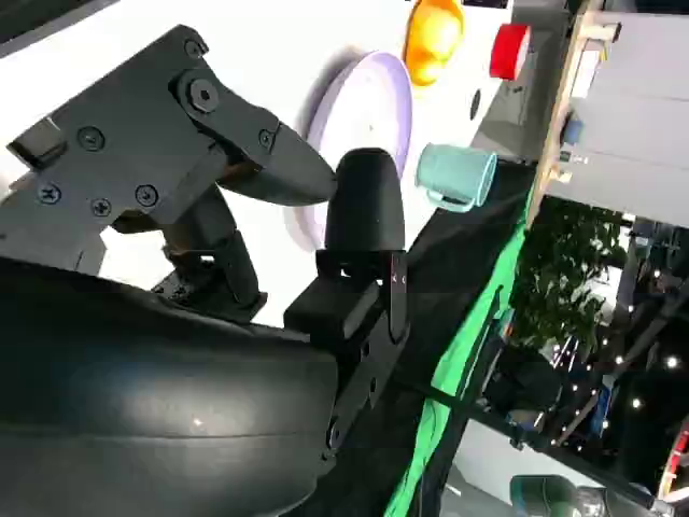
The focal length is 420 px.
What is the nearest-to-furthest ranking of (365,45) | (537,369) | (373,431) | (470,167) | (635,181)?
(365,45)
(470,167)
(373,431)
(635,181)
(537,369)

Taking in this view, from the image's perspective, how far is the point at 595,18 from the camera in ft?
5.81

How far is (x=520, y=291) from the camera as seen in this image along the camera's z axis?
366.7cm

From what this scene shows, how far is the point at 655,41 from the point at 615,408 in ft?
14.97

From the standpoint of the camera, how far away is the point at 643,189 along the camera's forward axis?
7.147ft

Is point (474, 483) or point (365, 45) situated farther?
point (474, 483)

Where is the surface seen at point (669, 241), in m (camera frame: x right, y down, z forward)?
(3.315, -0.214, 4.269)

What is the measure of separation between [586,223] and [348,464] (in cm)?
341.9

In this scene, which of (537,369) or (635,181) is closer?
(635,181)

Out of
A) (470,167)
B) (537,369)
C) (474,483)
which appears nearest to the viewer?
(470,167)

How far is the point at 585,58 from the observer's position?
1.77 meters

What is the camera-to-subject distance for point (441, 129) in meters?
0.64

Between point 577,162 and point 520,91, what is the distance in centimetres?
56.6

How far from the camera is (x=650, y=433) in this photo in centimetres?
455.2

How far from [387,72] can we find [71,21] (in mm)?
288

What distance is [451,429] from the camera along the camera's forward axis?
1169mm

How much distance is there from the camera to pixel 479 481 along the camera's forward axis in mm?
1579

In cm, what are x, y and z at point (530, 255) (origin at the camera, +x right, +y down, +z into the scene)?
(157.6, -5.9, 358.0)

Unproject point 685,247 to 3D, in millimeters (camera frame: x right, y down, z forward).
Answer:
(3452, -158, 4235)

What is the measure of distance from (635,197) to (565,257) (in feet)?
4.73

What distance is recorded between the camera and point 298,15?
284mm

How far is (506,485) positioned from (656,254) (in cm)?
398.4

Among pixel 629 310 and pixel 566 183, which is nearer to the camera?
pixel 566 183
